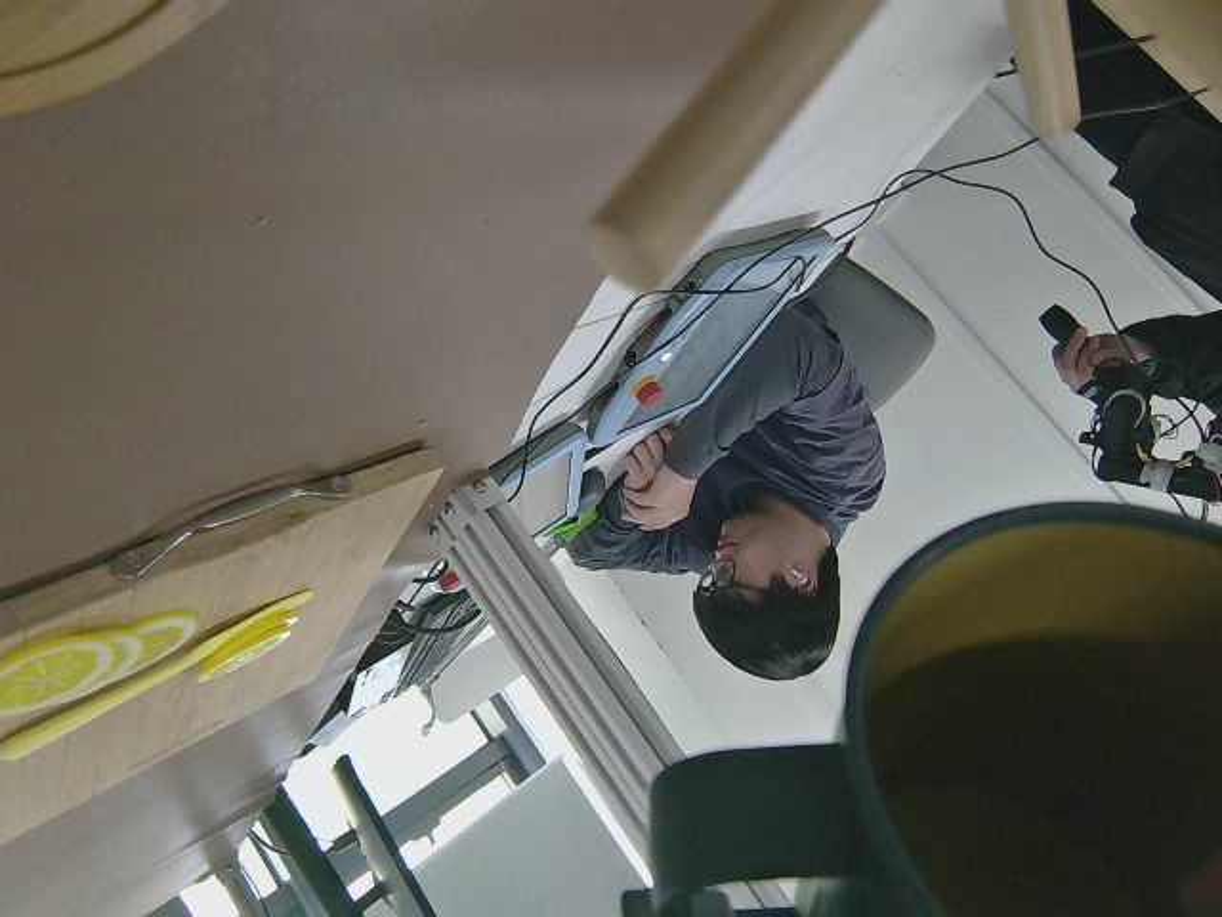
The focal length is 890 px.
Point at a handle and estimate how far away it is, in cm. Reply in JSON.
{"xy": [134, 562], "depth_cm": 39.0}
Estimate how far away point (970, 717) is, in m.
0.162
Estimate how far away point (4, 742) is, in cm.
43.5
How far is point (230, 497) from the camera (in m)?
0.415
